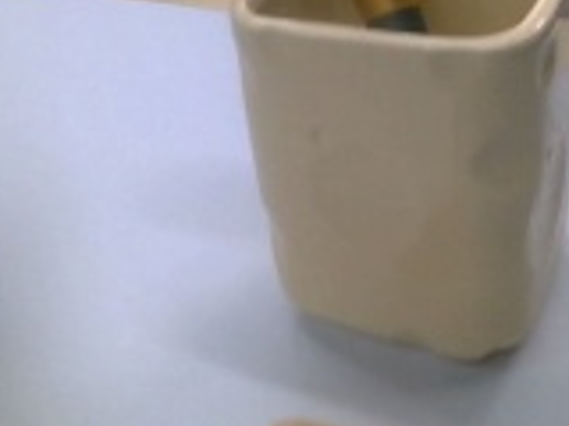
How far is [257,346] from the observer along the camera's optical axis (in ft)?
0.828

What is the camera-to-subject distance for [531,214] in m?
0.202

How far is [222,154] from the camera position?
0.342 meters

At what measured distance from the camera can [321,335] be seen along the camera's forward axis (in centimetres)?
25.3

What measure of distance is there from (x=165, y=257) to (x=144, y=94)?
0.132 metres

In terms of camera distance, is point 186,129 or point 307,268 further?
point 186,129

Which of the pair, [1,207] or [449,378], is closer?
[449,378]

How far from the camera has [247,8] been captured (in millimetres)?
196

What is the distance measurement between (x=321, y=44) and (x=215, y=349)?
0.379ft

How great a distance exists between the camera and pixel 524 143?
0.601 ft

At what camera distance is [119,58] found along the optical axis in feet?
1.413

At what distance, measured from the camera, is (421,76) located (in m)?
0.173

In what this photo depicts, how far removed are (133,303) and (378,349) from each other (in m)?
0.089

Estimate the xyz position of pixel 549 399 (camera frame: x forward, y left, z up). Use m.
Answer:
(0.223, -0.075, -0.052)

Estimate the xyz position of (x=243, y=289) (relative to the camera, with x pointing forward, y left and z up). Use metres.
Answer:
(0.274, 0.014, -0.026)

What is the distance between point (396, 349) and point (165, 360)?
0.074 metres

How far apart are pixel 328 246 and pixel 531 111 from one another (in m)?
0.071

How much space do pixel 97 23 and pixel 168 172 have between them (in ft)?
0.599

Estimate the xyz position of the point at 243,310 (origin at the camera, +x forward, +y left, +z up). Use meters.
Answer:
(0.265, 0.014, -0.033)

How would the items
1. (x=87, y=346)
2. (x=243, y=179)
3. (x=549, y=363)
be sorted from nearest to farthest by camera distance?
1. (x=549, y=363)
2. (x=87, y=346)
3. (x=243, y=179)

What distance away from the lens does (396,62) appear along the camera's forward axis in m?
0.174

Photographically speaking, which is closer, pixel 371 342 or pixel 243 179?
pixel 371 342

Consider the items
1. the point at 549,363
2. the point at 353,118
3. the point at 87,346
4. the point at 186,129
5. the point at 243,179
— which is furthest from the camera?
the point at 186,129
